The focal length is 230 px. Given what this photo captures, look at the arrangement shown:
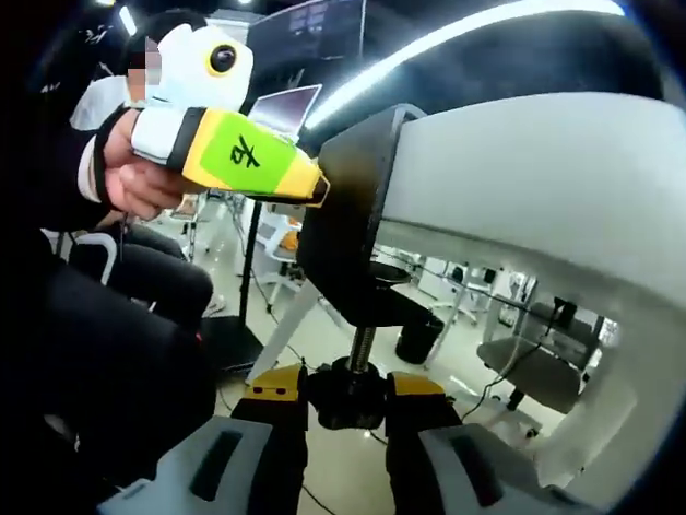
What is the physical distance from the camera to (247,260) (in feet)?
2.940

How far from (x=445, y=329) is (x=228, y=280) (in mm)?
1642

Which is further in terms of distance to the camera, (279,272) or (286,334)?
(279,272)

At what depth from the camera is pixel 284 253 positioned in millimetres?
1448

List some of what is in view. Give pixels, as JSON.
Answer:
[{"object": "black C-shaped clamp fixture", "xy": [346, 230]}, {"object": "round black tightening knob", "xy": [346, 397]}, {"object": "threaded screw", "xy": [361, 347]}, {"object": "white desk", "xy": [537, 180]}]

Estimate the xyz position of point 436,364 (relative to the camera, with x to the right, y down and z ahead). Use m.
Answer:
(0.603, 0.700, 1.300)

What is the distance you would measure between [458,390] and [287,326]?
3.383 feet

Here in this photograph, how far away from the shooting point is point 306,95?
657 millimetres

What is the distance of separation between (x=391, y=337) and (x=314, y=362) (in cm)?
71.6

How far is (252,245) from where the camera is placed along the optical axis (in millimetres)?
886

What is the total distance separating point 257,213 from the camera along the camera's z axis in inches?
33.74

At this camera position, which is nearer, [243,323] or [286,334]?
[286,334]

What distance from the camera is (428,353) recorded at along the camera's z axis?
1.294 metres

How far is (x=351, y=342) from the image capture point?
1382 millimetres

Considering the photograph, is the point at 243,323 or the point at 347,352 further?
the point at 347,352

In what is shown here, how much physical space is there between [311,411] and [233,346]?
1.456ft

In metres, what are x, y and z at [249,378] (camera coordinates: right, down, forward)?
(-0.373, 0.479, 0.770)

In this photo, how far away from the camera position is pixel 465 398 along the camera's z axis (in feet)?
3.136
